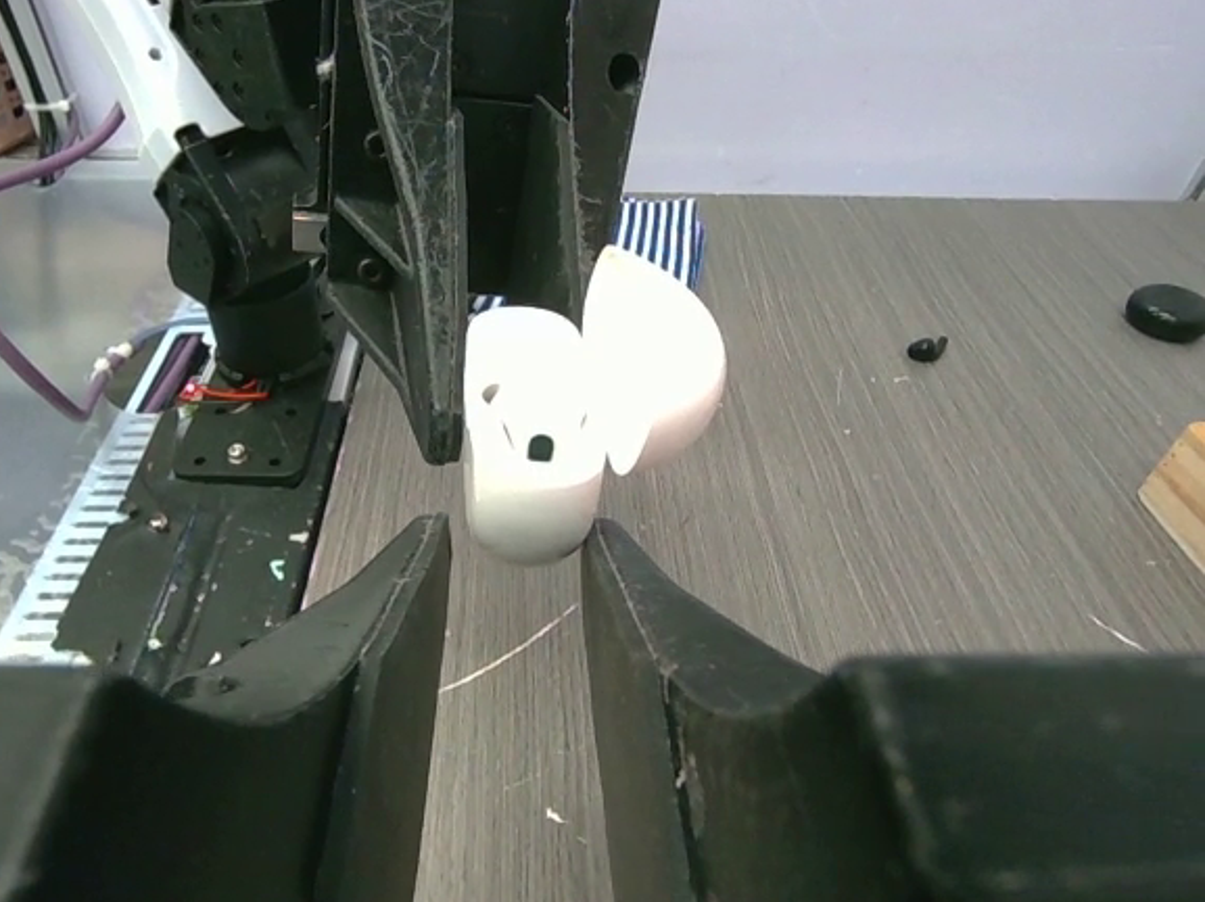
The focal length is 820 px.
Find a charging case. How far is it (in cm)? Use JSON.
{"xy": [562, 404], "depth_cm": 12.6}
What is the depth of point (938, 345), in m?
0.52
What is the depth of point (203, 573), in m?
0.39
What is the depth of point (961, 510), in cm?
42.4
